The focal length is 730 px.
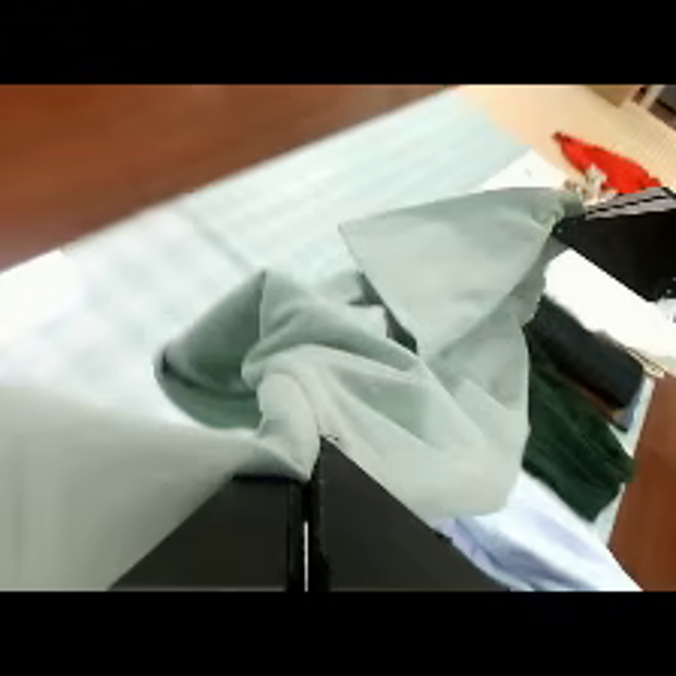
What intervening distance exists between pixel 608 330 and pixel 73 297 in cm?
99.8

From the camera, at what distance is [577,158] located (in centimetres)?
237.3

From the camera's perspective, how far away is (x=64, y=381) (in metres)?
0.789

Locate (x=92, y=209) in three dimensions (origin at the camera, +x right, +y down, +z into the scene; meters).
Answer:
(-0.302, -0.190, 0.980)

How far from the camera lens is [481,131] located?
71.83 inches

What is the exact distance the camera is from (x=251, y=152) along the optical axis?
4.128 ft

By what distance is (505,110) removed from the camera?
234.6cm

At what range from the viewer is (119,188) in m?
1.034

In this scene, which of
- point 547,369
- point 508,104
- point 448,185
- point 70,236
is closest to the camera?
point 70,236

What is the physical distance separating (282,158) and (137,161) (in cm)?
29.8

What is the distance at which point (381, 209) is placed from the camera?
4.378 feet

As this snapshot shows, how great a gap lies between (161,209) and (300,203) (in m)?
0.265

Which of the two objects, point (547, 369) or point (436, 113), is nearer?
point (547, 369)

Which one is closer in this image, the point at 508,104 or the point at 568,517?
the point at 568,517

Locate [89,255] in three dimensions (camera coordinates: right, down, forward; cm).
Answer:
(-28.7, -12.1, 92.2)

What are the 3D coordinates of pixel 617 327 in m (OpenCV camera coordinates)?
(0.588, -0.044, 1.412)

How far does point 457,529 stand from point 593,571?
0.589ft

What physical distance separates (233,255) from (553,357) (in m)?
0.546

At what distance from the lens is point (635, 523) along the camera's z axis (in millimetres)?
1035

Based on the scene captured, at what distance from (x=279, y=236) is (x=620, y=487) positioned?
631 mm

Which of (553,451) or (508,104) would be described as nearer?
(553,451)

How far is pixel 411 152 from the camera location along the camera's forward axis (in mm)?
1556

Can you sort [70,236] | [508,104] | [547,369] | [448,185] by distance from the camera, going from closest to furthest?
1. [70,236]
2. [547,369]
3. [448,185]
4. [508,104]
